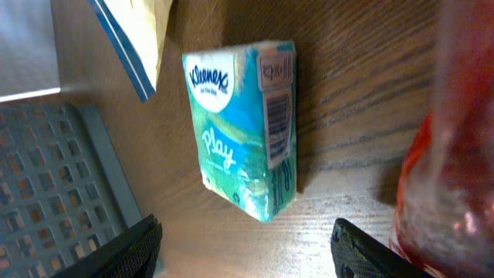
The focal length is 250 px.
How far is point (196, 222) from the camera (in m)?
0.247
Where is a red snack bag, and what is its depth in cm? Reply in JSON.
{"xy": [443, 230], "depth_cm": 7.9}
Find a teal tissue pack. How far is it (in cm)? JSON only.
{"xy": [239, 76], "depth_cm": 9.3}
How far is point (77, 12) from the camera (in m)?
0.337
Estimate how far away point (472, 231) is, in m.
0.074
